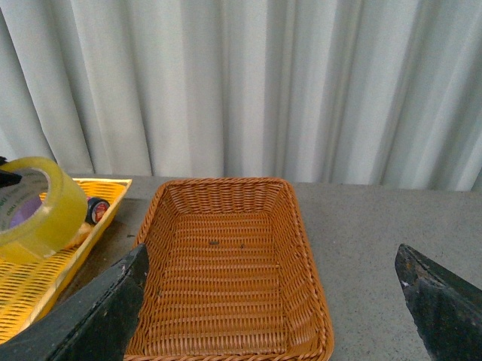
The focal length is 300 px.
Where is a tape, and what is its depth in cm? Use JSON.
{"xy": [27, 242], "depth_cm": 29.0}
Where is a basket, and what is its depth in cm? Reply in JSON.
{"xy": [233, 292], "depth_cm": 40.8}
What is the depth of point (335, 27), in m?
0.540
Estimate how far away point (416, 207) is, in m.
0.620
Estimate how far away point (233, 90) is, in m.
0.628
